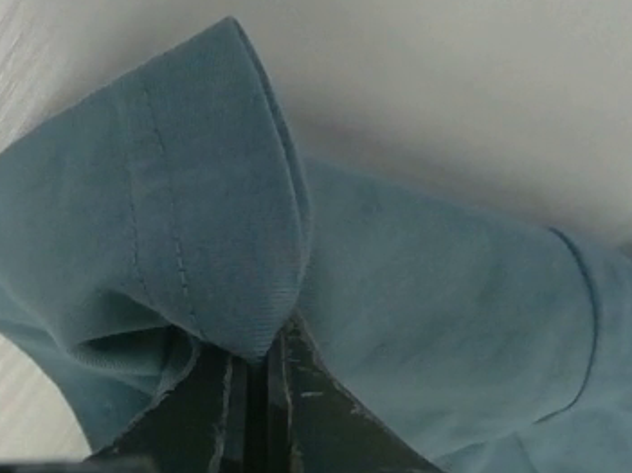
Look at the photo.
The distance from the camera to the surface at (429, 243) is 20.0 cm.
The 3D distance between the surface at (618, 434) and the surface at (233, 439) comes to 19.9 cm.
Looking at the surface at (233, 439) and the hemmed cloth located at (207, 205), the camera sits closer to the surface at (233, 439).
In camera coordinates, the surface at (272, 432) has a depth of 8.7 cm.
The distance from the hemmed cloth located at (207, 205) to the surface at (429, 243) is 7.9 cm.
distance from the surface at (33, 304) to the surface at (344, 222) is roughly 7.5 cm
The camera is separated from the surface at (344, 222) by 18.9 cm.
